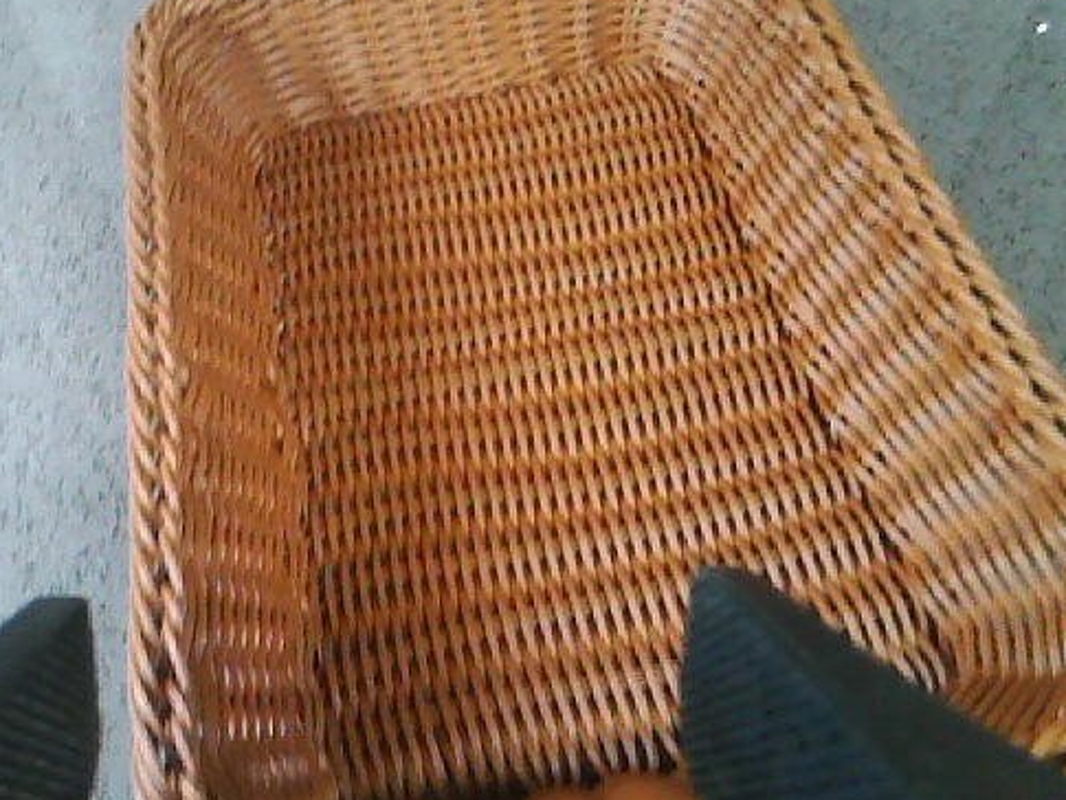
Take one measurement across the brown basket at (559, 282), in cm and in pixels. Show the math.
Real size ≈ 23.9 cm
Edge pixels: (135, 492), (1022, 321)
Size in pixels = sqrt((1022 - 135)^2 + (492 - 321)^2) = 903 px
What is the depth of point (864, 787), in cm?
7.7
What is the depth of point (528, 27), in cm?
42.8
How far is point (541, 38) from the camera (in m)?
0.43
